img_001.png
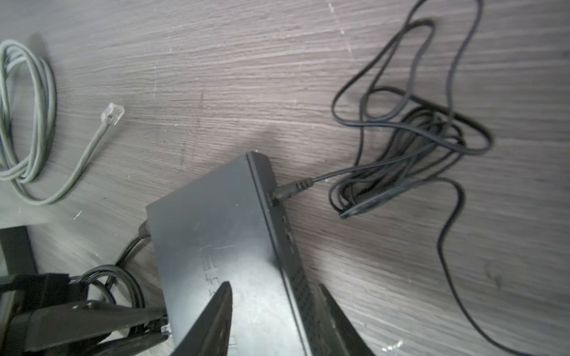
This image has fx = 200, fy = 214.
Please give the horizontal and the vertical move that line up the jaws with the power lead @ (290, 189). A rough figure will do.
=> 11 mm right / 29 mm up
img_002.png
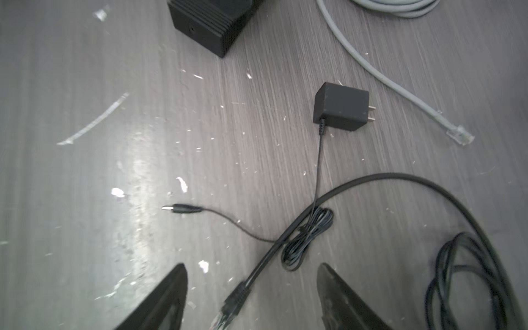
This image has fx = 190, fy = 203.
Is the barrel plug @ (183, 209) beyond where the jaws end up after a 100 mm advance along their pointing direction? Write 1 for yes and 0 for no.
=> 0
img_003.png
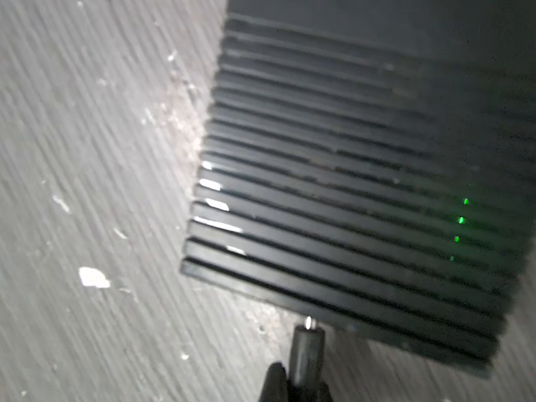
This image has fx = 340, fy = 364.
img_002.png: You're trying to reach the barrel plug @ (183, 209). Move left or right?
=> left
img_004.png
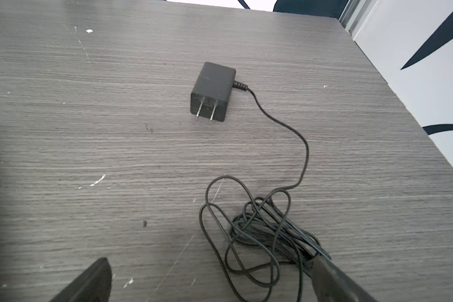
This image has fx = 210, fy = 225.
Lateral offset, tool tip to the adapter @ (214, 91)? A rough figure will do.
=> 2 mm right
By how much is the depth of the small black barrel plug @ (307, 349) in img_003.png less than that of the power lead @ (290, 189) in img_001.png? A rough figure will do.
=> 38 mm
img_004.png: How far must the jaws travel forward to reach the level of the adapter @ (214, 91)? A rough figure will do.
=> around 132 mm
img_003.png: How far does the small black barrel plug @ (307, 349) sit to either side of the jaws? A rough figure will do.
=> 1 mm left
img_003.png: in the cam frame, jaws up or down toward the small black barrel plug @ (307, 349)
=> up
